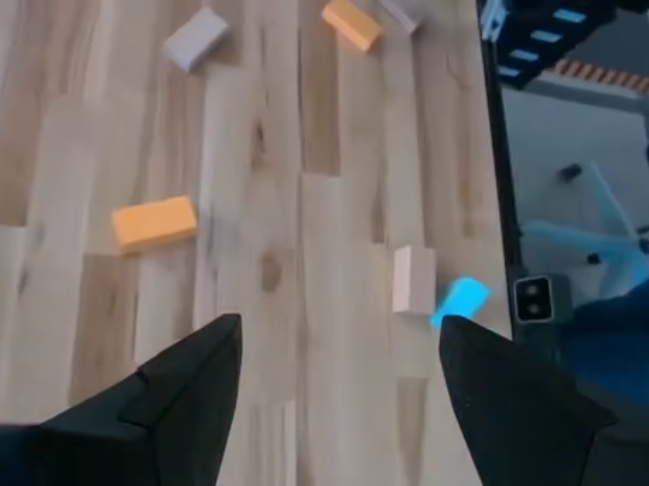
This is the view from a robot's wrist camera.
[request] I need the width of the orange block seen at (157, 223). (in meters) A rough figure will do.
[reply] 0.03 meters.
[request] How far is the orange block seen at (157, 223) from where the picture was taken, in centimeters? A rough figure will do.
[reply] 36 centimeters.
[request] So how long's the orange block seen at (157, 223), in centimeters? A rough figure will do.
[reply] 6 centimeters.
